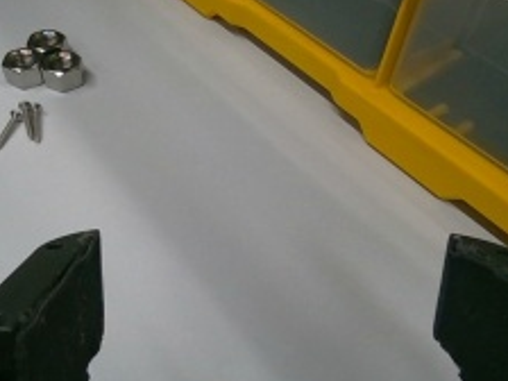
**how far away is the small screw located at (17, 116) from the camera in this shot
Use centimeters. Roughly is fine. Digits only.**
26

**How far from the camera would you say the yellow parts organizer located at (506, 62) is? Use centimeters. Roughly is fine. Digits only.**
20

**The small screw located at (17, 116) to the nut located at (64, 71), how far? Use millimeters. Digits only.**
35

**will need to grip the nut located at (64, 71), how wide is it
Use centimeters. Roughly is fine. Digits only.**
2

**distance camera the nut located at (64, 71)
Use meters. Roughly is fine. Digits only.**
0.26

